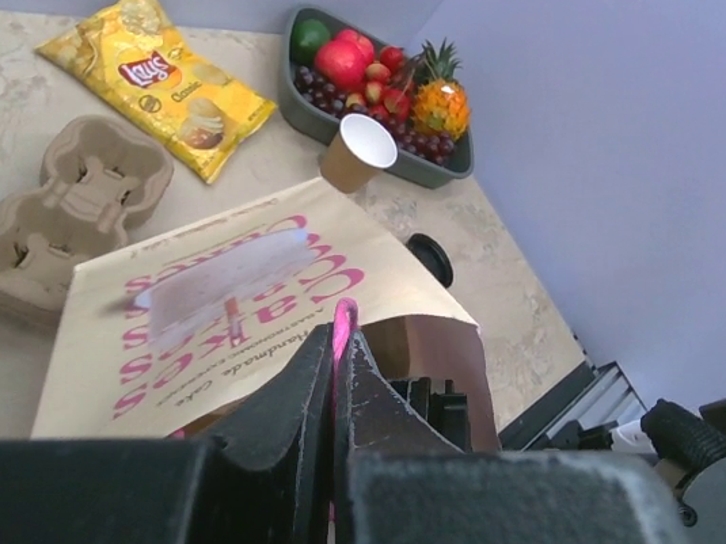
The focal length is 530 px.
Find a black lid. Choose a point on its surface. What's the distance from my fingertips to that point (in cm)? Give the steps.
Where the fingertips would meet: at (337, 333), depth ~ 14.8 cm
Black lid: at (426, 248), depth ~ 78.9 cm
Ahead = object depth - fingertip depth = 78.9 - 14.8 = 64.1 cm
Right of the fingertips ~ 9.7 cm
Down from the fingertips ~ -2.0 cm
Distance = sqrt(ahead**2 + right**2 + down**2) = sqrt(64.1**2 + 9.7**2 + (-2.0)**2) = 64.9 cm
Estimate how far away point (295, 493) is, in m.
0.06
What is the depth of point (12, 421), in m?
0.42
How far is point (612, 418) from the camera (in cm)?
84.3
